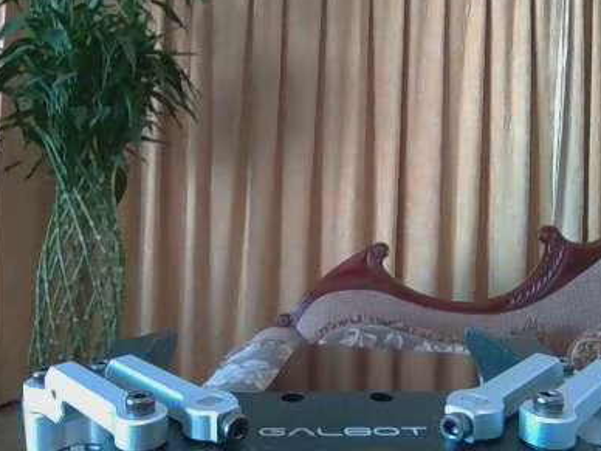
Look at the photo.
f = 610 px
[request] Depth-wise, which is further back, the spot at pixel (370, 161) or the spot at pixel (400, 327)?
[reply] spot at pixel (370, 161)
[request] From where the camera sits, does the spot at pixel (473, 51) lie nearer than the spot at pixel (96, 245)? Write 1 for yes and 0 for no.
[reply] 0
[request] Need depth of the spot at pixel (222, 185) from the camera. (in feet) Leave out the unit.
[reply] 8.9
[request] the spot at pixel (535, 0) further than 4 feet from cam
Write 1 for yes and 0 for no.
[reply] 1
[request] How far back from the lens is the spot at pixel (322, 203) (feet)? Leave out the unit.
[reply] 8.8
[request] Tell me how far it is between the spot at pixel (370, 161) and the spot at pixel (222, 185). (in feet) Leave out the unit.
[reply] 2.2
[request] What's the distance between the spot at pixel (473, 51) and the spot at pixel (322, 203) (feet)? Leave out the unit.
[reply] 3.0
